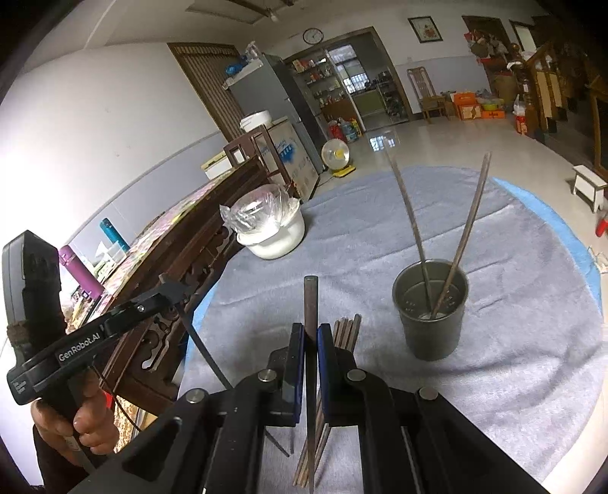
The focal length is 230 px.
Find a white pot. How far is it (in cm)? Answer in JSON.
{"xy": [290, 234], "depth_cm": 54.6}
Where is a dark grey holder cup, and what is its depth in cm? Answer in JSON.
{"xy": [431, 340], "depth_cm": 21.2}
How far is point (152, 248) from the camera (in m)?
0.501
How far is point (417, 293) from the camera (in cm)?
24.8
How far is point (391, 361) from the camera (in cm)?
27.1
